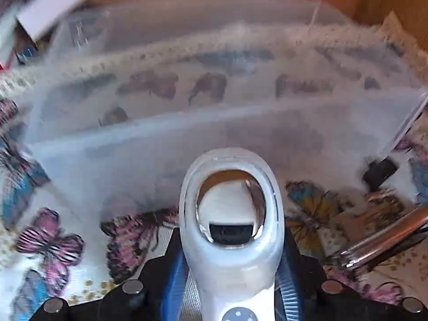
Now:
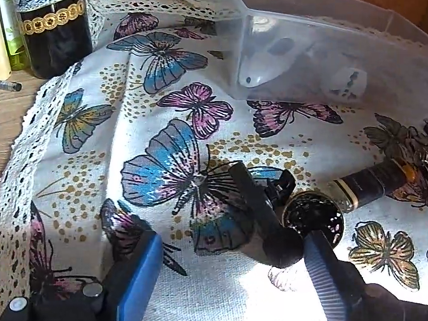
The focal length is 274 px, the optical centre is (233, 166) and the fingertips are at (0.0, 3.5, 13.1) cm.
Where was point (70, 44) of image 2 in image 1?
out of view
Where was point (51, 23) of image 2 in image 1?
out of view
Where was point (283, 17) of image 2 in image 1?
[89, 140]
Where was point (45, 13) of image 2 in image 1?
out of view
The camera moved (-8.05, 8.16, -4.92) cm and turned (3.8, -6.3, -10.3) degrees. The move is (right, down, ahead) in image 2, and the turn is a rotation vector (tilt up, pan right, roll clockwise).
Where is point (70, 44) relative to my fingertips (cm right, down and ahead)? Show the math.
Same point in image 1: out of view, so can't triangulate
Depth by eye ≈ 20.2 cm
Right of the camera ≈ -15.0 cm
Down from the camera ≈ -11.2 cm
From the fingertips = (right, down, depth) − fingertips = (-15.0, -11.2, 20.2) − (0.0, 3.5, 13.1) = (-15.0, -14.7, 7.1) cm
Between the fingers? no
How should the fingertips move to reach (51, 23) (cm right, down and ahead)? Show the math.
Same point in image 1: out of view, so can't triangulate
Depth by eye ≈ 17.2 cm
Right of the camera ≈ -15.5 cm
Down from the camera ≈ -12.2 cm
From the fingertips = (right, down, depth) − fingertips = (-15.5, -12.2, 17.2) − (0.0, 3.5, 13.1) = (-15.5, -15.7, 4.1) cm
Between the fingers? no
